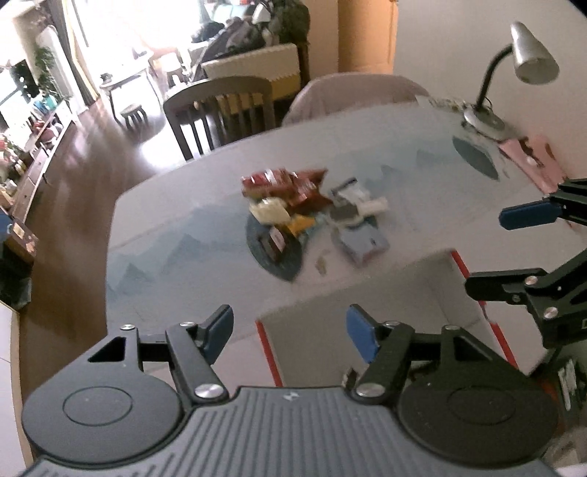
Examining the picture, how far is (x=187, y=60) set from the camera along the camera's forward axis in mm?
2460

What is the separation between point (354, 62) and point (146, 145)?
2.13 meters

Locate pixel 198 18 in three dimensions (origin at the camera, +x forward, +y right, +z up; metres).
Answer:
(2.993, -1.416, 3.507)

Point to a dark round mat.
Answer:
(286, 268)

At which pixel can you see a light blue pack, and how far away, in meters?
(361, 244), 0.460 meters

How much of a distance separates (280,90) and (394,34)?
1479 millimetres

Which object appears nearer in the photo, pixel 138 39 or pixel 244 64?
pixel 244 64

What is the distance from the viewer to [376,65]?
229.0 centimetres

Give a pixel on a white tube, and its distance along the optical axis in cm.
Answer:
(371, 207), 49.3 cm

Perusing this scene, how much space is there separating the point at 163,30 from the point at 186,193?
167.64 inches

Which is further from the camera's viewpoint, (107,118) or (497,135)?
(107,118)

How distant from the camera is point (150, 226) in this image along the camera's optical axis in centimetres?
54.7

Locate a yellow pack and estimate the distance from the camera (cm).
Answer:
(301, 224), 48.2 cm

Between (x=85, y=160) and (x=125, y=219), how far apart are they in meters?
2.62

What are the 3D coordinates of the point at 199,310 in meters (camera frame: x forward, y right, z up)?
(0.433, -0.150, -0.109)

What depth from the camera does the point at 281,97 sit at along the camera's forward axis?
6.521 feet

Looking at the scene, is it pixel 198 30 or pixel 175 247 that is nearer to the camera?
pixel 175 247

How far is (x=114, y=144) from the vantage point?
234.1 cm

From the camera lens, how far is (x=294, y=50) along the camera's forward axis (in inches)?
66.36

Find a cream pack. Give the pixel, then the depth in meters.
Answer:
(270, 211), 0.476 meters

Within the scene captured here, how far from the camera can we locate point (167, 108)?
93.0cm

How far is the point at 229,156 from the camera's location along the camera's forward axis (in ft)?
2.14

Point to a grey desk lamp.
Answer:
(531, 56)
